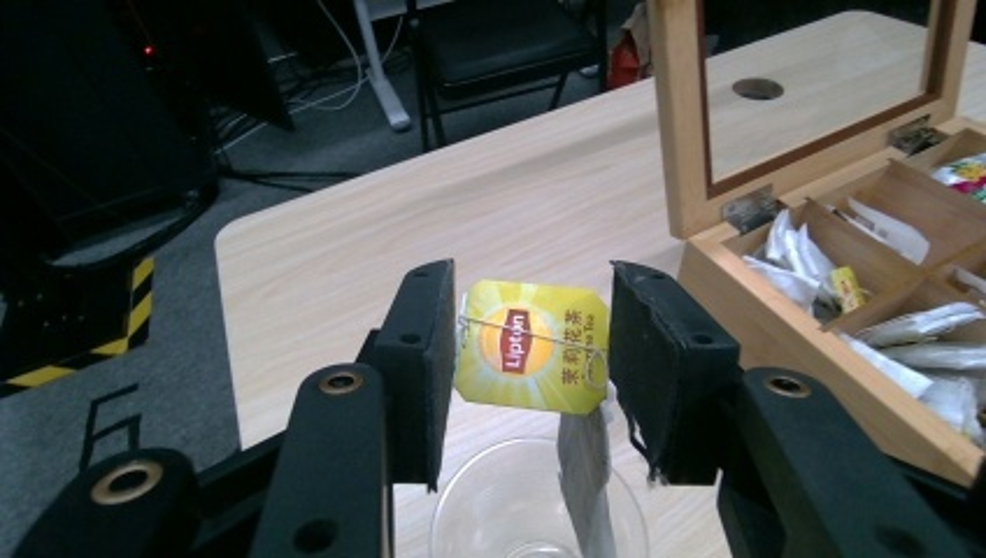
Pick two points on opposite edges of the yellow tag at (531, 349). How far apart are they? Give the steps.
True size: about 2.8 cm
Opposite edges: (526, 409), (538, 284)
Size in pixels = sqrt((538 - 526)^2 + (409 - 284)^2) = 126 px
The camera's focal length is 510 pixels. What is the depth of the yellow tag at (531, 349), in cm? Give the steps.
Depth = focal length * true size / size in pixels = 510 * 2.8 / 126 = 11.3 cm
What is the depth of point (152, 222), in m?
1.568
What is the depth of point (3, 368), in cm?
119.9
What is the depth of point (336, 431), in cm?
6.0
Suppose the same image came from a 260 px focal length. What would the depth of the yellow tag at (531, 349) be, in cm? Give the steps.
Depth = focal length * true size / size in pixels = 260 * 2.8 / 126 = 5.8 cm
